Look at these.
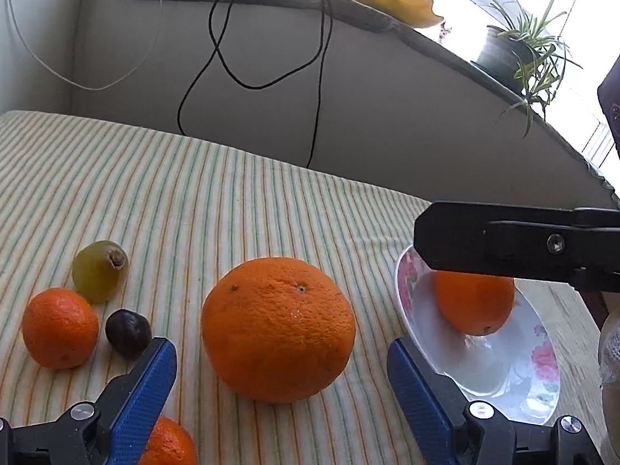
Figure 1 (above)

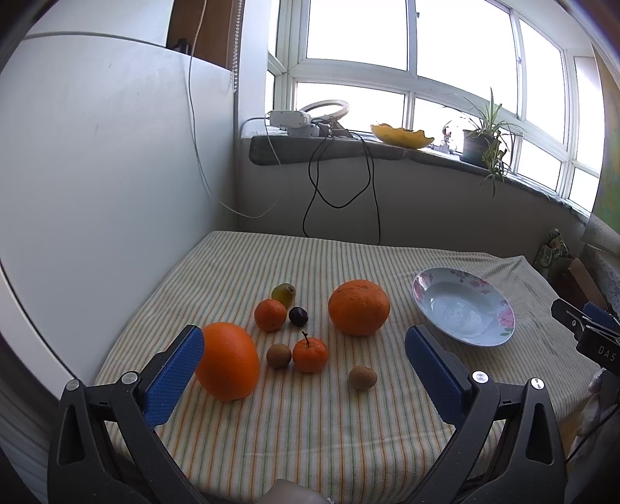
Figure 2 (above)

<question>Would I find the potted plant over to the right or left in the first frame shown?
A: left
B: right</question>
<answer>B</answer>
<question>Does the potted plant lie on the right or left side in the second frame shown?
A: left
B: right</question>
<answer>B</answer>
